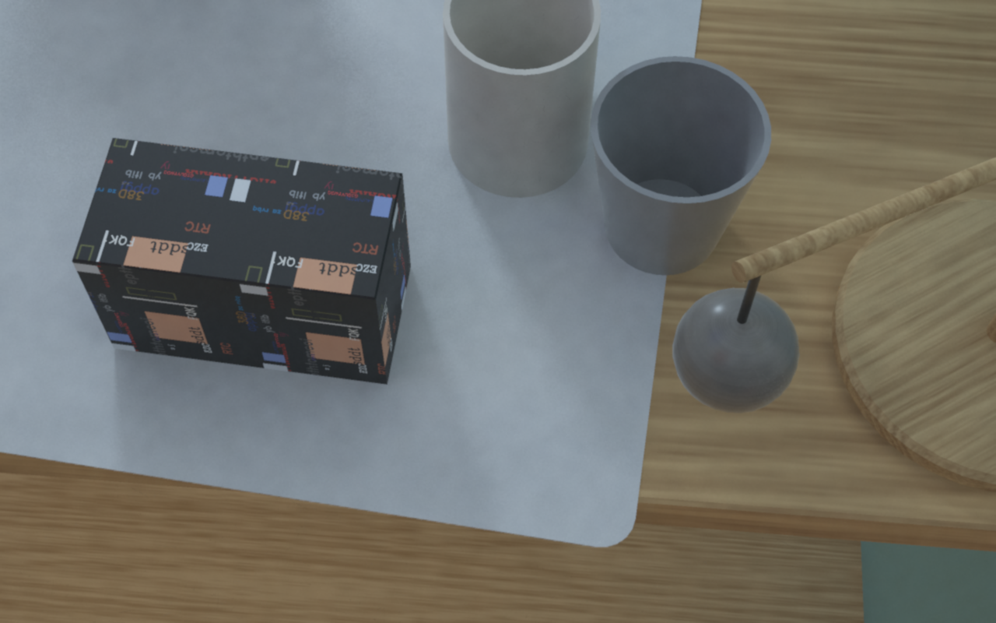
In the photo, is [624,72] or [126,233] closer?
[126,233]

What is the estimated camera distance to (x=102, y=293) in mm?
631

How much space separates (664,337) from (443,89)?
17.8 centimetres

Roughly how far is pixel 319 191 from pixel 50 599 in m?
0.982

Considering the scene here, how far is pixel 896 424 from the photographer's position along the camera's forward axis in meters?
0.648

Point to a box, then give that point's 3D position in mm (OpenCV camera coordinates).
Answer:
(247, 259), at (-104, -21, 608)

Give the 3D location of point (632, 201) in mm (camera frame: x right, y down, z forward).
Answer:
(58, -48, 637)

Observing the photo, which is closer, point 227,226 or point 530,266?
point 227,226

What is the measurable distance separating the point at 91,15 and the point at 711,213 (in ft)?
1.165

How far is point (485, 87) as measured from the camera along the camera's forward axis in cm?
65.0

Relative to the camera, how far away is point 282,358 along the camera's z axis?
2.168 ft

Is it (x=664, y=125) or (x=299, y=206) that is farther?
(x=664, y=125)

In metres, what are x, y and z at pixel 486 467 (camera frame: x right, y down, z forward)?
(-0.005, 0.069, 0.650)

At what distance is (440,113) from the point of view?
744mm

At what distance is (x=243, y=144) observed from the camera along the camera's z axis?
734 millimetres

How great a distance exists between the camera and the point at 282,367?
0.669 metres

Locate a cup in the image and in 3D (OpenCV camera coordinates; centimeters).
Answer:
(675,153), at (8.6, -7.6, 70.6)

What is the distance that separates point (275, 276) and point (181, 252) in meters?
0.041

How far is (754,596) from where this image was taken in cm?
147.4
